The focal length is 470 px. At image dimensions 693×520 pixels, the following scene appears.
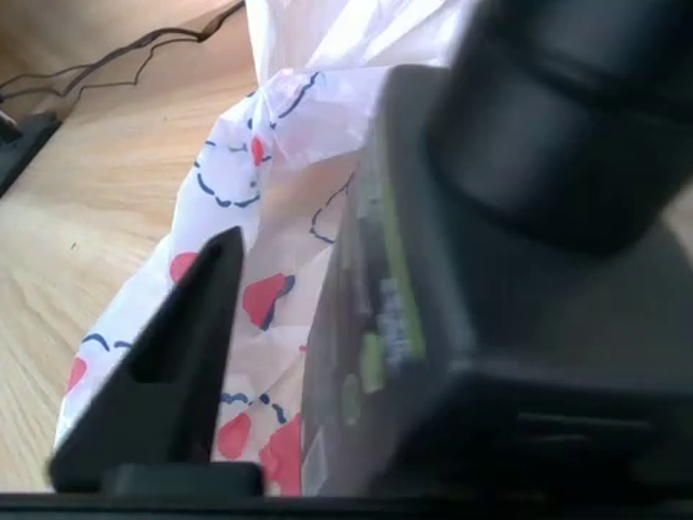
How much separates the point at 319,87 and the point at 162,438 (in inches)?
6.54

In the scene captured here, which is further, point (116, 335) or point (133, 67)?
point (133, 67)

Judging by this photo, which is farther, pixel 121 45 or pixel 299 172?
pixel 121 45

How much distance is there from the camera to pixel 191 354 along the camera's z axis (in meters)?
0.085

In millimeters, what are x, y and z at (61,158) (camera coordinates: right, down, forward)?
(-361, -129, 579)

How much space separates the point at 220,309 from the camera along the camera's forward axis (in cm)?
9.7

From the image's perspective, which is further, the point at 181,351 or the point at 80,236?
the point at 80,236

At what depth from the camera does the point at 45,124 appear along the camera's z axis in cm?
67.8

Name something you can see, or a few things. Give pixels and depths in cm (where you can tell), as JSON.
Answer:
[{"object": "bag", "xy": [276, 188], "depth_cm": 21.6}, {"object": "dark bottle", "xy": [523, 302]}]

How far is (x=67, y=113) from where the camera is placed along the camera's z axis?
27.79 inches

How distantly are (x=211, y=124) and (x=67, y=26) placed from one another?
531 mm

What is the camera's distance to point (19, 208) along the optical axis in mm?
562

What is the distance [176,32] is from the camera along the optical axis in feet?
1.941

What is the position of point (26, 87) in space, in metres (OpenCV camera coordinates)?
(-0.657, -0.355, 0.935)

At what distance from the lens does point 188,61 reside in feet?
1.670

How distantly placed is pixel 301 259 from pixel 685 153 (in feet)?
0.552

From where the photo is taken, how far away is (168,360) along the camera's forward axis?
0.278ft
